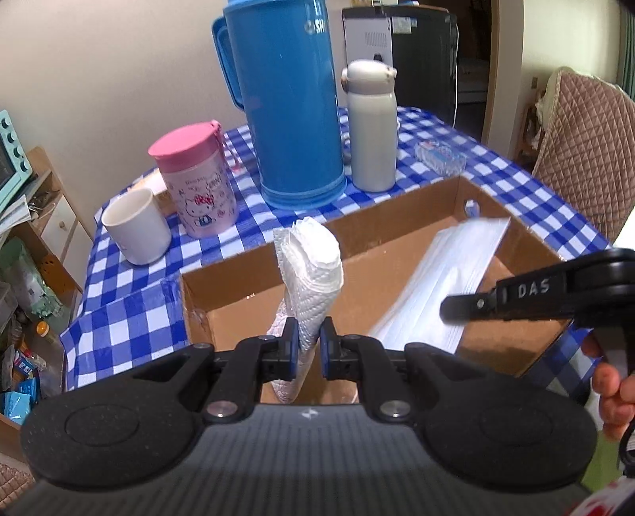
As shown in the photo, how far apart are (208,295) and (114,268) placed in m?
0.214

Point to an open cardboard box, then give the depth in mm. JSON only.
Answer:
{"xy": [254, 262], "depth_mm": 279}

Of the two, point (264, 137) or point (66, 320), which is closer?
point (264, 137)

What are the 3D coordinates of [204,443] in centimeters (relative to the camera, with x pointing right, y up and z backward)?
(-2.1, -3.8, -4.7)

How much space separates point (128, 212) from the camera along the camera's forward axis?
1.167ft

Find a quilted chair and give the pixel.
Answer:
[580,151]

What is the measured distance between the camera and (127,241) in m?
0.329

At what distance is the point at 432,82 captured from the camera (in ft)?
2.645

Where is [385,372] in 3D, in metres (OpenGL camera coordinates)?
(0.021, -0.034, -0.076)

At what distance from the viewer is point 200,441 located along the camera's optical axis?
4.8cm

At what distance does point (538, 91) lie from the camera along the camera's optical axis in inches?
52.58

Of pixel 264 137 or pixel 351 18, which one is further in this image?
pixel 351 18

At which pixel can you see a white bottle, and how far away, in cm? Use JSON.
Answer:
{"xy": [371, 127], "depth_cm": 35.4}

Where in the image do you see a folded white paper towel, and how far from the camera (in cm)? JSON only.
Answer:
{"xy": [314, 266], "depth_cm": 12.5}

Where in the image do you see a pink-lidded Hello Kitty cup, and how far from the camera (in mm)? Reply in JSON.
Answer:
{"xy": [199, 183], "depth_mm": 338}

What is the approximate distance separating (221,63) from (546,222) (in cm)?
51.8

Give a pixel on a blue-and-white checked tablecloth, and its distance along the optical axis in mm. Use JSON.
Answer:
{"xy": [437, 131], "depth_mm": 564}

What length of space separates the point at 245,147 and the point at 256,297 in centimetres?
39.3

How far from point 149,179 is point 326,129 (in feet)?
0.997

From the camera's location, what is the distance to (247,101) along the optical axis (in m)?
0.328

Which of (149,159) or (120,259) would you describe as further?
(149,159)

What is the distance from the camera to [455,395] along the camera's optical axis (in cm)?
6.0

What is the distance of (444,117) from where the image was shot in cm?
89.5
